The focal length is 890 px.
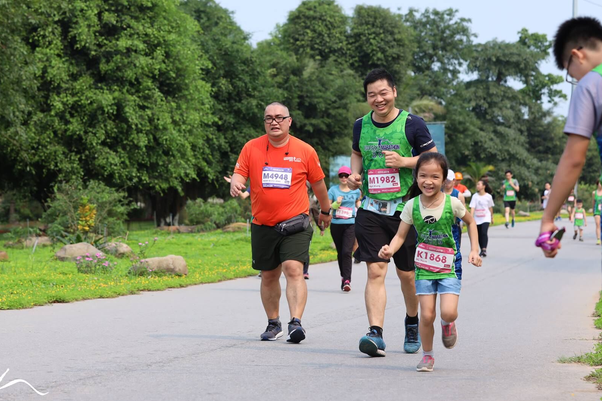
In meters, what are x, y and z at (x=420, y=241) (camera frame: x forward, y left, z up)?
(6.85, -0.91, -0.31)

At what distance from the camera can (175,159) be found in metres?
36.6

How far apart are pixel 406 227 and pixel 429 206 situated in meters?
0.32

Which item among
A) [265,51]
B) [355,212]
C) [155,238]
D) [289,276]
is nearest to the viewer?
[289,276]

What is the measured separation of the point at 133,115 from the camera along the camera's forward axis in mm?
33882

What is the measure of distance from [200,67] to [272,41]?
20.0 m

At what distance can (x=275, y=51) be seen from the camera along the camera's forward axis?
51.8 m

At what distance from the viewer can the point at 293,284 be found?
822cm

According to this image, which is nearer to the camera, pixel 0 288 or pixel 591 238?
pixel 0 288

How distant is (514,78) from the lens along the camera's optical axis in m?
71.8

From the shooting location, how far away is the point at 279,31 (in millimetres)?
61852

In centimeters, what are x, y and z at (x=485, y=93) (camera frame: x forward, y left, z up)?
(6965, -1439, 835)

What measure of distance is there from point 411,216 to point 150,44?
30725 millimetres

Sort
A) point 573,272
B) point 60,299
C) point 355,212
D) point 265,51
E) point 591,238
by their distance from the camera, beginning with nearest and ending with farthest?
1. point 60,299
2. point 355,212
3. point 573,272
4. point 591,238
5. point 265,51

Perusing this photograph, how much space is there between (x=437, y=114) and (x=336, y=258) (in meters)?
45.4

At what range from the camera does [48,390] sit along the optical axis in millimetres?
5747

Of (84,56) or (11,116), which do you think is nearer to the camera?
(11,116)

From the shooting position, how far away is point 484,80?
71.3 meters

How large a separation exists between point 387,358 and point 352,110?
140 feet

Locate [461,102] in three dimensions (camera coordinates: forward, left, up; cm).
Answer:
(6676, -1204, 736)

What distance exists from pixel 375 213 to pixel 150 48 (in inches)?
1182

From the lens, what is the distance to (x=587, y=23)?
184 inches

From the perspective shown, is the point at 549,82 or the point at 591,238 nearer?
the point at 591,238
